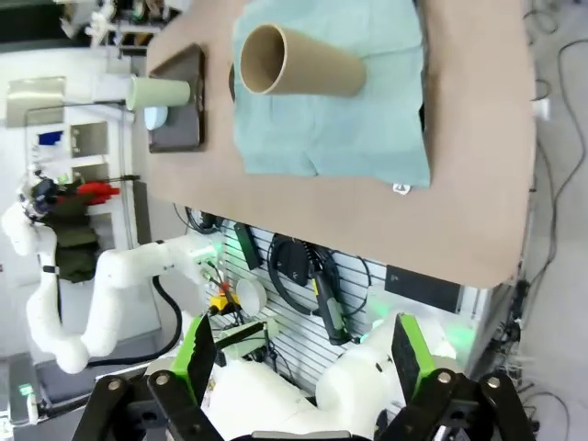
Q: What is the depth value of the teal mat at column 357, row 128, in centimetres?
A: Approx. 44.8 cm
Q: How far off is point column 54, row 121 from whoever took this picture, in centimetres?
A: Approx. 287.1 cm
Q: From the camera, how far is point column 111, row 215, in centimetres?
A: Approx. 373.5 cm
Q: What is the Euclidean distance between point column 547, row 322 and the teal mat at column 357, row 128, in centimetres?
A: Approx. 114.1 cm
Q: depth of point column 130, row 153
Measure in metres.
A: Approx. 3.691 m
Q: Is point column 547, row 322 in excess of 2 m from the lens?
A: No
